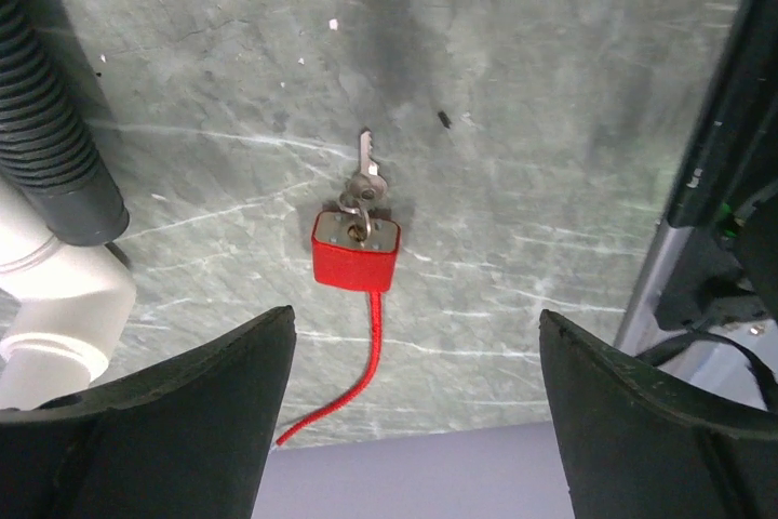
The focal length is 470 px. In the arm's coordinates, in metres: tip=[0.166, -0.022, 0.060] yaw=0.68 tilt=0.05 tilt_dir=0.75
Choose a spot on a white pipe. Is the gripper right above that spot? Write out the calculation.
White pipe: pixel (43, 303)
Where the gripper would land: (414, 194)
Gap right in the image ≈ -0.135 m
Gap up in the image ≈ -0.012 m
Image right, in the arm's axes = (cos(yaw), sin(yaw)) = (cos(0.68), sin(0.68)) = (0.778, 0.629)
Image up, in the arm's axes = (-sin(yaw), cos(yaw)) = (-0.629, 0.778)
Move = gap right * image right + gap up * image up = -0.135 * (0.778, 0.629) + (-0.012) * (-0.629, 0.778) = (-0.097, -0.094) m
Goal = tip + move = (0.166, -0.022) + (-0.097, -0.094) = (0.069, -0.116) m
Length of the move = sqrt((-0.097)^2 + (-0.094)^2) = 0.135 m
Lined up (within 0.02 m)? 0.135 >= 0.02, so no
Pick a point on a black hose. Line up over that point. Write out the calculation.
Black hose: pixel (54, 130)
Where the gripper would land: (414, 194)
Gap right in the image ≈ -0.102 m
Gap up in the image ≈ 0.048 m
Image right, in the arm's axes = (cos(yaw), sin(yaw)) = (cos(0.68), sin(0.68)) = (0.778, 0.629)
Image up, in the arm's axes = (-sin(yaw), cos(yaw)) = (-0.629, 0.778)
Move = gap right * image right + gap up * image up = -0.102 * (0.778, 0.629) + 0.048 * (-0.629, 0.778) = (-0.110, -0.027) m
Goal = tip + move = (0.166, -0.022) + (-0.110, -0.027) = (0.056, -0.049) m
Length of the move = sqrt((-0.110)^2 + (-0.027)^2) = 0.113 m
Lined up before the move (within 0.02 m)? 0.113 >= 0.02, so no
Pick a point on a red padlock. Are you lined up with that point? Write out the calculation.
Red padlock: pixel (354, 251)
Where the gripper would land: (414, 194)
Gap right in the image ≈ -0.023 m
Gap up in the image ≈ -0.010 m
Image right, in the arm's axes = (cos(yaw), sin(yaw)) = (cos(0.68), sin(0.68)) = (0.778, 0.629)
Image up, in the arm's axes = (-sin(yaw), cos(yaw)) = (-0.629, 0.778)
Move = gap right * image right + gap up * image up = -0.023 * (0.778, 0.629) + (-0.010) * (-0.629, 0.778) = (-0.012, -0.022) m
Goal = tip + move = (0.166, -0.022) + (-0.012, -0.022) = (0.154, -0.044) m
Length of the move = sqrt((-0.012)^2 + (-0.022)^2) = 0.025 m
Lined up (within 0.02 m)? 0.025 >= 0.02, so no
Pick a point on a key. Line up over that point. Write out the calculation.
Key: pixel (362, 182)
Where the gripper would land: (414, 194)
Gap right in the image ≈ -0.020 m
Gap up in the image ≈ 0.009 m
Image right, in the arm's axes = (cos(yaw), sin(yaw)) = (cos(0.68), sin(0.68)) = (0.778, 0.629)
Image up, in the arm's axes = (-sin(yaw), cos(yaw)) = (-0.629, 0.778)
Move = gap right * image right + gap up * image up = -0.020 * (0.778, 0.629) + 0.009 * (-0.629, 0.778) = (-0.021, -0.006) m
Goal = tip + move = (0.166, -0.022) + (-0.021, -0.006) = (0.145, -0.028) m
Length of the move = sqrt((-0.021)^2 + (-0.006)^2) = 0.022 m
Lined up before the move (within 0.02 m)? 0.022 >= 0.02, so no
